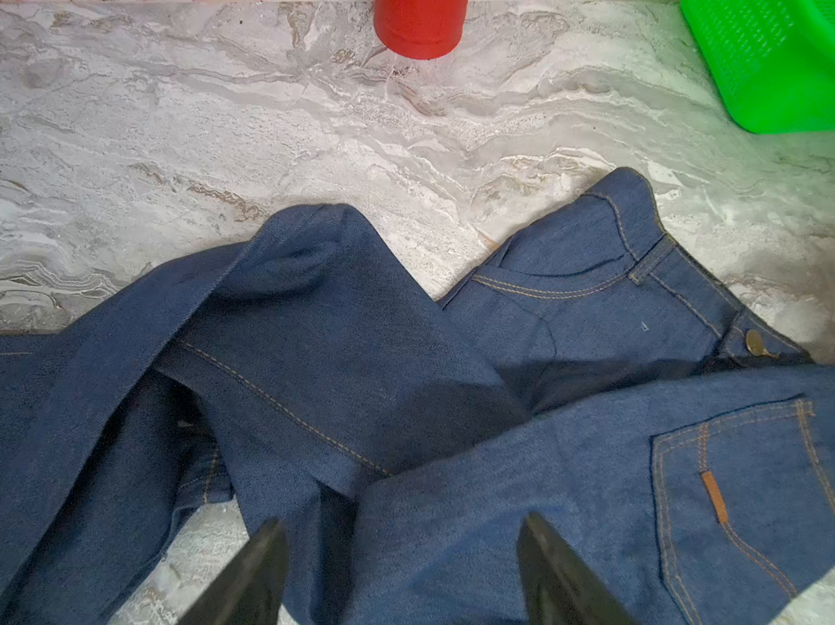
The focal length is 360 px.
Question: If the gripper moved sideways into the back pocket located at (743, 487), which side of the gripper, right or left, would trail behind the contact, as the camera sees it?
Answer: left

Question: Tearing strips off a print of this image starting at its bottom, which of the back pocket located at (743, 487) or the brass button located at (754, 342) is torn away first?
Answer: the back pocket

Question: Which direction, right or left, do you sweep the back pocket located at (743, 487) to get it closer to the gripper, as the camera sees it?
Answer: left

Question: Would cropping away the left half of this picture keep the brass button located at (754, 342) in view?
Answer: yes

